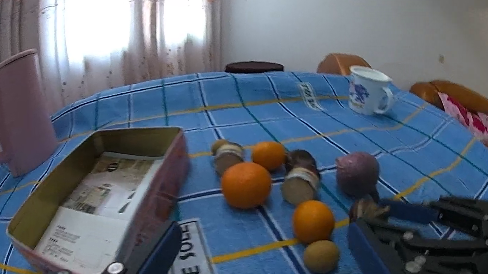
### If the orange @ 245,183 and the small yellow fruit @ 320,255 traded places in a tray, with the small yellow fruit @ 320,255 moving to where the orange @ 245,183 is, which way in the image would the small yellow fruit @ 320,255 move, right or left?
Left

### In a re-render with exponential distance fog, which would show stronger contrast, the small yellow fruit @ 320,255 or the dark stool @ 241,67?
The small yellow fruit

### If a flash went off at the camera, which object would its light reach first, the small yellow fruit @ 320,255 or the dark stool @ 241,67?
The small yellow fruit

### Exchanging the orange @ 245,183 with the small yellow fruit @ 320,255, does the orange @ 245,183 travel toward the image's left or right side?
Right

